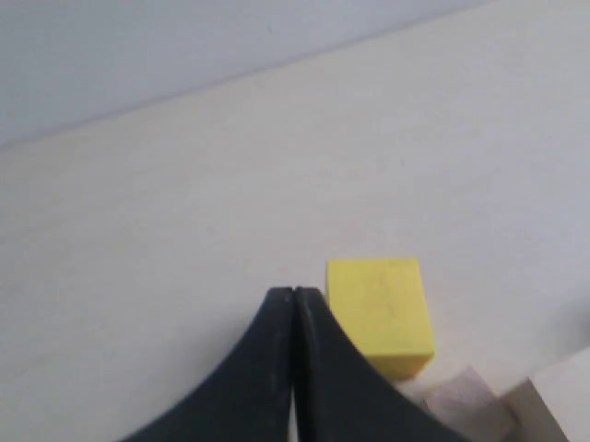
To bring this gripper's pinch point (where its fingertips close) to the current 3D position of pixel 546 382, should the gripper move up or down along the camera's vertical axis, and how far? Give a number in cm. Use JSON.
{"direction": "down", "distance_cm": 6.3}

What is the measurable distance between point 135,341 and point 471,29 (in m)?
0.447

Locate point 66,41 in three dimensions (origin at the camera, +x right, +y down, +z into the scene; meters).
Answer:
(-0.186, -0.131, 0.378)

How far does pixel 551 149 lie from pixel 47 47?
0.440 m

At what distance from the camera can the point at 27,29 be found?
0.358m

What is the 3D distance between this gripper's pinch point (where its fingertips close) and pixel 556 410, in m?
0.187

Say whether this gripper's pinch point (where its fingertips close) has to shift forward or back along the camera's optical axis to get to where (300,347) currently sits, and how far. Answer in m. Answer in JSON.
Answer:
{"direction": "back", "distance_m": 0.026}

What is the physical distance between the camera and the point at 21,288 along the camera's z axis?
0.355 metres

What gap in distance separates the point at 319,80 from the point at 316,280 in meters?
0.213

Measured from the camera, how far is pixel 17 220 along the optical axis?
38.7 centimetres

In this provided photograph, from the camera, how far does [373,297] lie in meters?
0.280

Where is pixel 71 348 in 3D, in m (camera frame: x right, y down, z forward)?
(-0.160, 0.107, 0.330)

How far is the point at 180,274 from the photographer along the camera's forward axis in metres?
0.357

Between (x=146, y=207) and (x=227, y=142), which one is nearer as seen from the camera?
(x=146, y=207)

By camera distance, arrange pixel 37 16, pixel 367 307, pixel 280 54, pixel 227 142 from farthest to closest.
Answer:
1. pixel 280 54
2. pixel 227 142
3. pixel 37 16
4. pixel 367 307

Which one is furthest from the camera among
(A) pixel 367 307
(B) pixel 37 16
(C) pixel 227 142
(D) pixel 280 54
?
(D) pixel 280 54

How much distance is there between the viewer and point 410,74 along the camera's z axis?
461 mm

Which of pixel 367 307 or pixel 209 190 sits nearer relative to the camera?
pixel 367 307

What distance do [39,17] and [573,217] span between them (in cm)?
45.2

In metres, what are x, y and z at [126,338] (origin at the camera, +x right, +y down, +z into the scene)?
(-0.121, 0.100, 0.333)

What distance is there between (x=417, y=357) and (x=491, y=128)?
0.248 meters

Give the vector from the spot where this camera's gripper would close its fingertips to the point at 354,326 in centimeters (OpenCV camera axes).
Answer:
(3.5, 4.3, 15.1)

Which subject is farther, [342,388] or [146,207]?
[146,207]

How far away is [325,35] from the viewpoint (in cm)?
47.6

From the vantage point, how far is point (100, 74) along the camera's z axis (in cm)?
41.4

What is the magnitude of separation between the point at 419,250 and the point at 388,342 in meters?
0.114

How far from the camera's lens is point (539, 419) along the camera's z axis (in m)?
0.243
